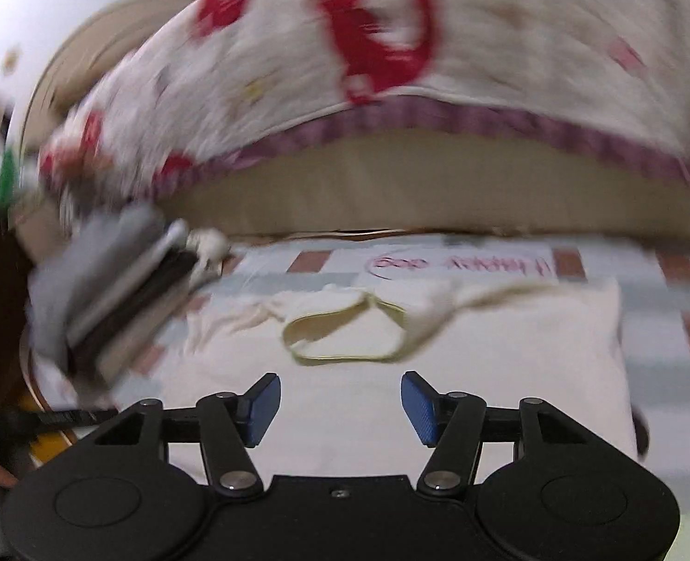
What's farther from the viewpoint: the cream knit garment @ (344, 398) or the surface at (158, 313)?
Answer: The surface at (158, 313)
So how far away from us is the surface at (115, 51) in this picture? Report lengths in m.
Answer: 0.876 m
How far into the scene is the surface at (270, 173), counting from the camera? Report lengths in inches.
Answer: 25.4 in
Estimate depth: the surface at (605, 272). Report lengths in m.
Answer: 0.378 m
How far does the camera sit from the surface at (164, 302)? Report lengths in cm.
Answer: 59.1 cm
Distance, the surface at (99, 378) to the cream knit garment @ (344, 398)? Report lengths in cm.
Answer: 51.2 cm
